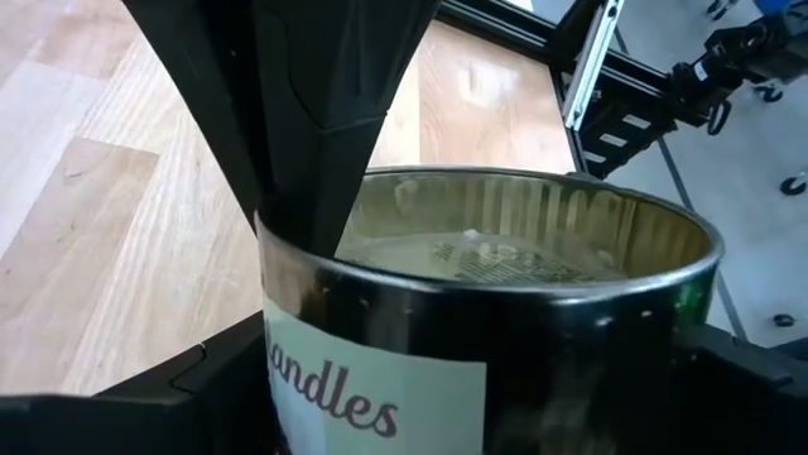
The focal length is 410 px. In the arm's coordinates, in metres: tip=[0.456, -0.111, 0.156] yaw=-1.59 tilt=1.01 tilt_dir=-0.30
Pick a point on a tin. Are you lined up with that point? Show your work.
Tin: at (505, 254)
Spot straight below the gripper: (314, 411)
Error right in the image: about 0.020 m
Error up in the image: about 0.018 m
Image right, in the arm's axes = (cos(yaw), sin(yaw)) = (cos(-1.59), sin(-1.59)) = (-0.019, -1.000)
Image up, in the arm's axes = (-sin(yaw), cos(yaw)) = (1.000, -0.019)
Move = error right * image right + error up * image up = 0.020 * (-0.019, -1.000) + 0.018 * (1.000, -0.019) = (0.018, -0.020) m
Target = tip + move = (0.456, -0.111) + (0.018, -0.020) = (0.474, -0.131) m
Length of the move = sqrt(0.018^2 + (-0.020)^2) = 0.027 m
Lined up (within 0.02 m)? 0.027 >= 0.02, so no
